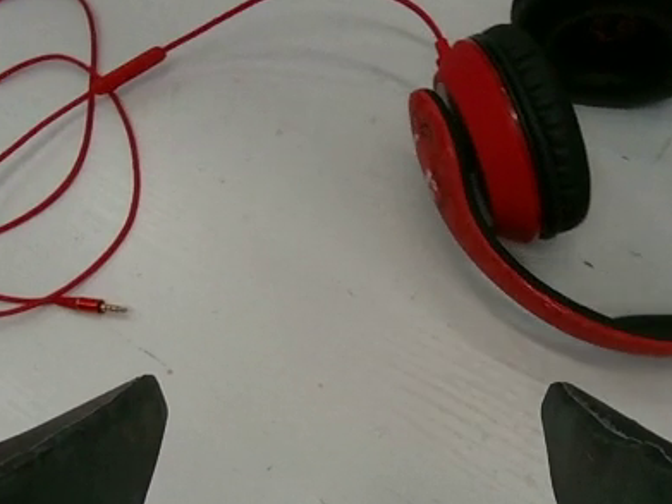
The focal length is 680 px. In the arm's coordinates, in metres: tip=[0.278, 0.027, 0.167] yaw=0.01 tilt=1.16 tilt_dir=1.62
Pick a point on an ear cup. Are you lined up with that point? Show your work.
Ear cup: pixel (626, 19)
Going straight down, the gripper lands at: (399, 453)
Error right in the picture ~ 0.103 m
Error up in the picture ~ 0.184 m
Picture right, in the arm's axes = (cos(yaw), sin(yaw)) = (cos(0.01), sin(0.01)) = (1.000, 0.010)
Picture up, in the arm's axes = (-sin(yaw), cos(yaw)) = (-0.010, 1.000)
Move = error right * picture right + error up * picture up = 0.103 * (1.000, 0.010) + 0.184 * (-0.010, 1.000) = (0.101, 0.185) m
Goal = tip + move = (0.278, 0.027) + (0.101, 0.185) = (0.379, 0.212) m
Length of the move = sqrt(0.101**2 + 0.185**2) = 0.211 m
Lined up (within 0.02 m)? 0.211 >= 0.02, so no
